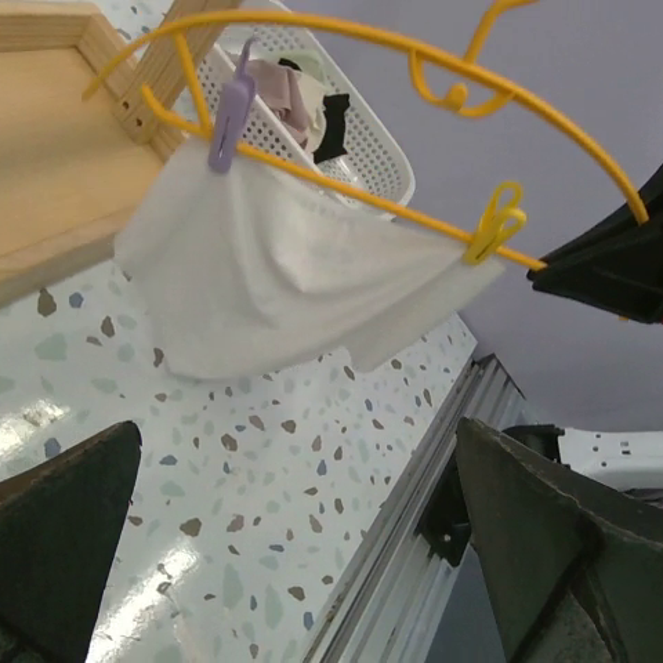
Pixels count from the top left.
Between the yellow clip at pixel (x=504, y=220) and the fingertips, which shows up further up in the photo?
In the photo, the yellow clip at pixel (x=504, y=220) appears further up.
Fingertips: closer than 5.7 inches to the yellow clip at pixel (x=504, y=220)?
No.
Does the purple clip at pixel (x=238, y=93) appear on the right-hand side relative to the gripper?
No.
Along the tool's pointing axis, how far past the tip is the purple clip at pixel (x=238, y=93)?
Roughly 8.5 inches ahead of the tips.
